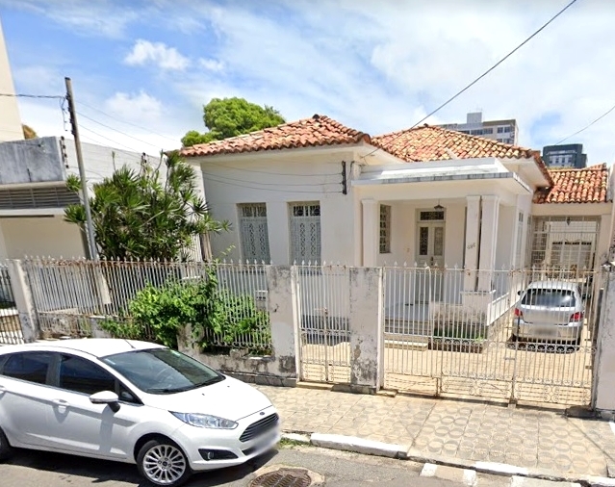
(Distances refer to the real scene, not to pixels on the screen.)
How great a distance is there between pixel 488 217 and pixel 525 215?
546 centimetres

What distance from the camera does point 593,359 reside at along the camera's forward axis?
4.98 m

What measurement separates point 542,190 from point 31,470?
55.5 feet

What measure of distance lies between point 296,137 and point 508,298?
19.4 feet

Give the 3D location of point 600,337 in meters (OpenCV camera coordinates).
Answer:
(3.90, 1.25, 4.65)

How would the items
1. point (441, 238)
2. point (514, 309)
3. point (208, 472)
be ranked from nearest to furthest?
point (208, 472)
point (514, 309)
point (441, 238)

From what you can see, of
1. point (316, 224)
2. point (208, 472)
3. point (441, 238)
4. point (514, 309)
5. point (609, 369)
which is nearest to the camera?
point (208, 472)

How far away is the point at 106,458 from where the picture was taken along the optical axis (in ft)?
12.2

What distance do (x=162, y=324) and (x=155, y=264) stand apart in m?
1.20

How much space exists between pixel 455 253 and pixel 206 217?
7.29 m

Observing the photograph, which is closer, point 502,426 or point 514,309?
point 502,426

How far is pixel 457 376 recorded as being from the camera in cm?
540

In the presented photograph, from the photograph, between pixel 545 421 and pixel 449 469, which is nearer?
pixel 449 469

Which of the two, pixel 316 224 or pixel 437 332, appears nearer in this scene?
pixel 437 332

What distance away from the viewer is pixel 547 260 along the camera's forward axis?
14.1m

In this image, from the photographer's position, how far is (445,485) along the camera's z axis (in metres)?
3.62

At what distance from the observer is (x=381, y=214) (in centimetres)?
981

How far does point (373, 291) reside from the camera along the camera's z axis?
540cm

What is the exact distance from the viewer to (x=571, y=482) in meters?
3.60

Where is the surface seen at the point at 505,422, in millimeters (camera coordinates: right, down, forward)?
(2670, 2417, 4695)

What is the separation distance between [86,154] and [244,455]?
27.9 ft

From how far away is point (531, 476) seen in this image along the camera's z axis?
12.1 feet

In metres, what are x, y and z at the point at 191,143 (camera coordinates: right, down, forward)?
(-6.73, -5.76, 20.16)
